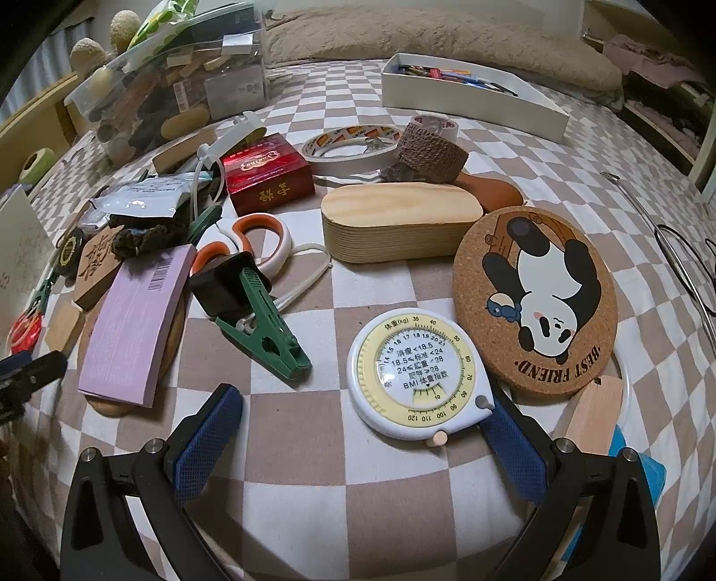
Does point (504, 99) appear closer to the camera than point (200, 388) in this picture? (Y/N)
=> N
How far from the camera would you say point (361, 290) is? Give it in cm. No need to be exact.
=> around 13 centimeters
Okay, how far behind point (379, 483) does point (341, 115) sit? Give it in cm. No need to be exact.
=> around 19 centimeters
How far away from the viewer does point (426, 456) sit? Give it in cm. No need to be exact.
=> around 9 centimeters
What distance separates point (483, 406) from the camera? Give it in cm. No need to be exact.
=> around 9 centimeters
